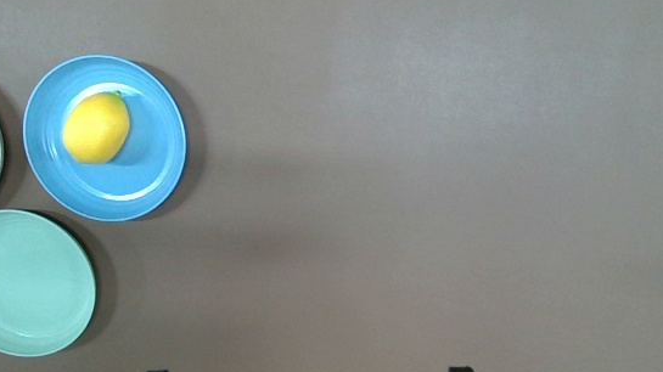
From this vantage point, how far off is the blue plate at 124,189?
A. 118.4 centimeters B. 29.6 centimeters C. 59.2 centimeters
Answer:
C. 59.2 centimeters
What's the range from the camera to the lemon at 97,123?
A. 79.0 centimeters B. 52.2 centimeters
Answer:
B. 52.2 centimeters
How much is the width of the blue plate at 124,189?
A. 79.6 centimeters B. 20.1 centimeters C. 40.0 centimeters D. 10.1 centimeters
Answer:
B. 20.1 centimeters
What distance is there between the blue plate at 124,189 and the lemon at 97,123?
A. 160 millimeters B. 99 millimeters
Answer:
B. 99 millimeters
